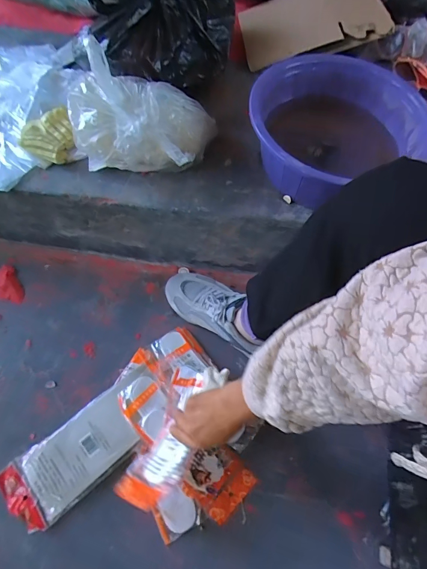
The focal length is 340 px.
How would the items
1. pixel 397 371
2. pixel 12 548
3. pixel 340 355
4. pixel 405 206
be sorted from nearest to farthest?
pixel 397 371, pixel 340 355, pixel 12 548, pixel 405 206

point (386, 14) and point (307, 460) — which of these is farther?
point (386, 14)

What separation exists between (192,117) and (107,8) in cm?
26.9

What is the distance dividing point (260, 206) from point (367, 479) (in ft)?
1.562

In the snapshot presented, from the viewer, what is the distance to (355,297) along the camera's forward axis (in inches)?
10.14

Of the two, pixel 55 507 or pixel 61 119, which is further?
pixel 61 119

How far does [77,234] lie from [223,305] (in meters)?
0.313

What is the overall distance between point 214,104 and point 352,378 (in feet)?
1.854

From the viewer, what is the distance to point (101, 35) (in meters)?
0.575

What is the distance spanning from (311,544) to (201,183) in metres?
0.593

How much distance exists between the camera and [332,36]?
72.6 centimetres

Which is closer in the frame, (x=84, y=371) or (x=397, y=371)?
(x=397, y=371)

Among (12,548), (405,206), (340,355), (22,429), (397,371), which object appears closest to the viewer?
(397,371)

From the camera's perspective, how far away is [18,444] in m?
0.556

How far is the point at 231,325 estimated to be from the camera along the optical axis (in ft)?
1.874

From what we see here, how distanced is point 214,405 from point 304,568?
29.8cm

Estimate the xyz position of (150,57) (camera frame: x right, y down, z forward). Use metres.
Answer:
(-0.103, -0.367, 0.555)

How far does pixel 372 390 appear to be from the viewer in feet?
0.798

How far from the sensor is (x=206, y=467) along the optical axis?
545mm

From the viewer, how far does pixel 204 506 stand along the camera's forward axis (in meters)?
0.529

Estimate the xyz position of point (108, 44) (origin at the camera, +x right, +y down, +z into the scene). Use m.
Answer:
(-0.173, -0.394, 0.564)

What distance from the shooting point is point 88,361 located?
61.9 centimetres

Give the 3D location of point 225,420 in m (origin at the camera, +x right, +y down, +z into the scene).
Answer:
(0.015, 0.175, 0.444)
